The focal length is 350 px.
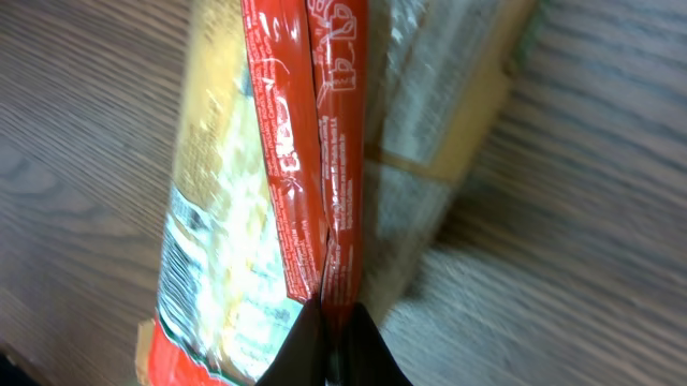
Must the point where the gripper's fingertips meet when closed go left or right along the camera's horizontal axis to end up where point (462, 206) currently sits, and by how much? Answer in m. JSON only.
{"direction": "right", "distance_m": 0.037}

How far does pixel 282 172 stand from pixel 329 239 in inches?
0.71

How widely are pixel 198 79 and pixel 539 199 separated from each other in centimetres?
9.6

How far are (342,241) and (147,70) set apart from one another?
0.12m

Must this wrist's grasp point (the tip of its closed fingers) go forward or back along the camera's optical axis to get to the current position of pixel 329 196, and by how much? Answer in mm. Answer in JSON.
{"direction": "back", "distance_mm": 21}

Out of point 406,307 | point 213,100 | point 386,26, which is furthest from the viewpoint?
point 406,307

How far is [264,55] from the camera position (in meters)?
0.07

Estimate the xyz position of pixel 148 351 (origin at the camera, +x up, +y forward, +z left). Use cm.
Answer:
(-6.8, 14.7, 8.1)

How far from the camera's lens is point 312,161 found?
0.07 meters

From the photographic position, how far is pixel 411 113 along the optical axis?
71 millimetres

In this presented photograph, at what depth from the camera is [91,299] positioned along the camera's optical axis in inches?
8.05

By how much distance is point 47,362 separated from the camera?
252 mm

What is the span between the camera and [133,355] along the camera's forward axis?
203mm

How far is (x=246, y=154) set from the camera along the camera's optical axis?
8.6cm

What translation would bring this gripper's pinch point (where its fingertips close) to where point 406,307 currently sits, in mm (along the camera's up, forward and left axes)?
(-5, 26, -23)

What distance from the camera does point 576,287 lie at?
9.7 centimetres

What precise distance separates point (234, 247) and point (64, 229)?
6.39 inches

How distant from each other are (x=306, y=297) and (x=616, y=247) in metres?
0.08

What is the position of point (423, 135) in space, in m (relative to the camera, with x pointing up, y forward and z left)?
(0.012, 0.073, -0.017)

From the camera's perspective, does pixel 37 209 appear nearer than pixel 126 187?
No

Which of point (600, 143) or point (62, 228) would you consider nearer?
point (600, 143)

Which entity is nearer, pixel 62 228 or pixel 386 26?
pixel 386 26

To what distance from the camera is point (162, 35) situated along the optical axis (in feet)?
0.43

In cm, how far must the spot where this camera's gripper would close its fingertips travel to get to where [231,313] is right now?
3.3

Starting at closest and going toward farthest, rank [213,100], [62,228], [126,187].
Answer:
[213,100] < [126,187] < [62,228]

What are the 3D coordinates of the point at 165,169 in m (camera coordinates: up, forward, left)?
(0.009, 0.150, 0.076)

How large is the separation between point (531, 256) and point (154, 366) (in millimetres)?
149
